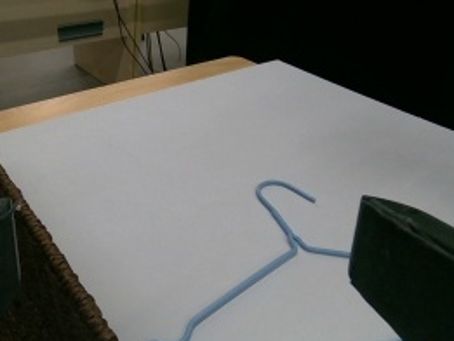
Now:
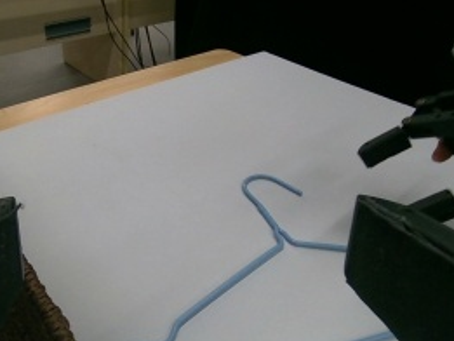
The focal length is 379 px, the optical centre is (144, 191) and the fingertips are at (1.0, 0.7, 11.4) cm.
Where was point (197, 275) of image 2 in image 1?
[211, 277]
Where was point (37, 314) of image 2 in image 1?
[69, 303]
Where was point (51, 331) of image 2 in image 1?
[86, 319]
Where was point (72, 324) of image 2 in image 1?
[103, 313]
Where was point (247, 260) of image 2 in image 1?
[261, 263]
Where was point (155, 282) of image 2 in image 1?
[170, 282]
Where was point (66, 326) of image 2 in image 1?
[99, 314]
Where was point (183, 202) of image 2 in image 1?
[197, 204]
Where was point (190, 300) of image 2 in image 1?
[204, 300]
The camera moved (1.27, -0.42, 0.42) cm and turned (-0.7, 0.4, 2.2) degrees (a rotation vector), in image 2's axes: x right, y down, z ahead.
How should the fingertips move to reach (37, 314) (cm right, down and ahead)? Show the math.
Match in image 1: (69, 303)
Lens distortion: small
Corrected for the turn = (69, 303) rotated by (0.7, -0.4, -2.2) degrees = (71, 301)
Parallax in x = 71 - 37 = 34 px
Pixels from centre = 71 - 144 = -73 px
Depth = (focal length · move right - pixels from centre · move ahead) / parallax = (379 · 1.27 - (-73) · 0.42) / 34 = (481.33 - (-30.66)) / 34 = 511.99 / 34 = 15.1 cm
Right of the camera = (x - centre x) · depth / focal length = (37 - 144) · 15.1 / 379 = -4.3 cm
Down from the camera = (y - centre y) · depth / focal length = (314 - 191) · 15.1 / 379 = 4.9 cm
Offset = (right, down, depth) - fingertips = (-4.3, 4.9, 15.1) - (1.0, 0.7, 11.4) = (-5.3, 4.2, 3.7) cm
Between the fingers? no
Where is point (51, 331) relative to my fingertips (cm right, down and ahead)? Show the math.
Match in image 1: (86, 319)
Lens distortion: small
Corrected for the turn = (86, 319) rotated by (0.7, -0.4, -2.2) degrees = (88, 316)
Parallax in x = 88 - 51 = 37 px
Pixels from centre = 88 - 144 = -56 px
Depth = (focal length · move right - pixels from centre · move ahead) / parallax = (379 · 1.27 - (-56) · 0.42) / 37 = (481.33 - (-23.52)) / 37 = 504.85 / 37 = 13.6 cm
Right of the camera = (x - centre x) · depth / focal length = (51 - 144) · 13.6 / 379 = -3.3 cm
Down from the camera = (y - centre y) · depth / focal length = (331 - 191) · 13.6 / 379 = 5.0 cm
Offset = (right, down, depth) - fingertips = (-3.3, 5.0, 13.6) - (1.0, 0.7, 11.4) = (-4.3, 4.3, 2.2) cm
Between the fingers? no
